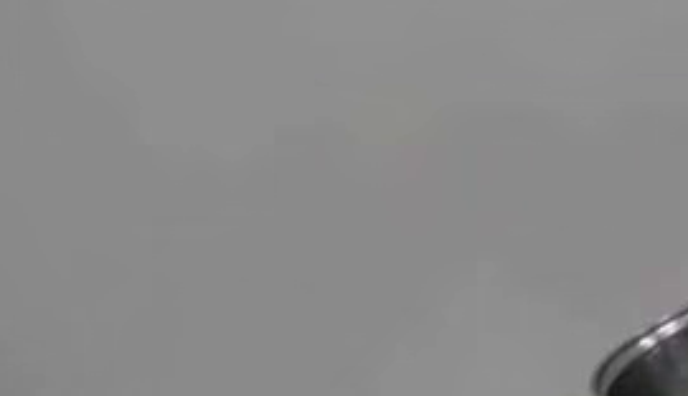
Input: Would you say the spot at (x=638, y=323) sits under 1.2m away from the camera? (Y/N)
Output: Y.
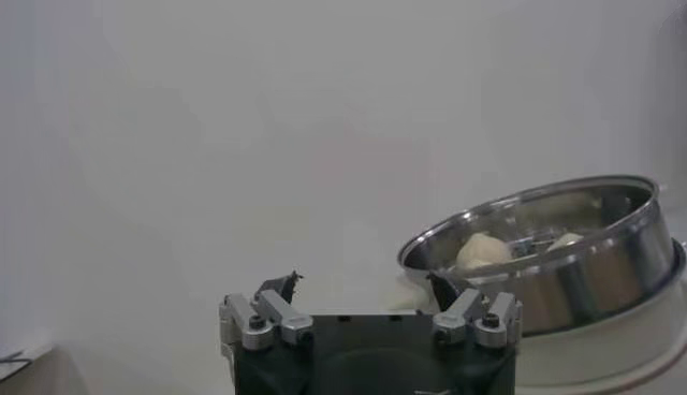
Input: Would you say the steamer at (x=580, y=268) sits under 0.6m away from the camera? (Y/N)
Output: Y.
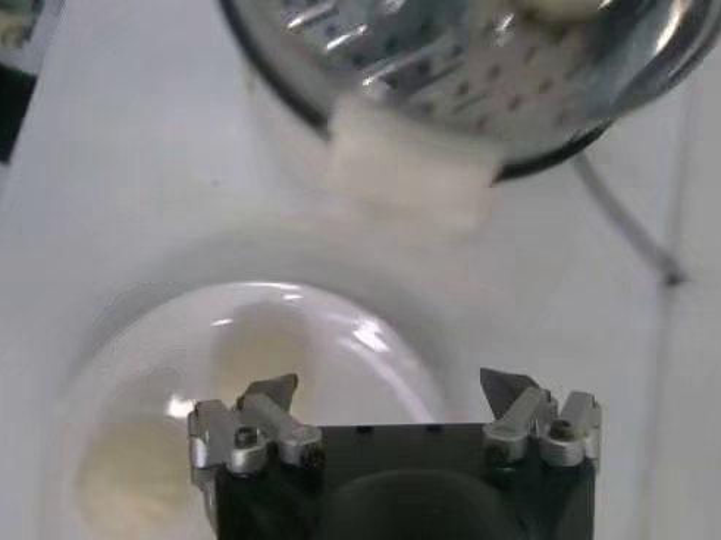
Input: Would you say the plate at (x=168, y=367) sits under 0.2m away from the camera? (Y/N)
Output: N.
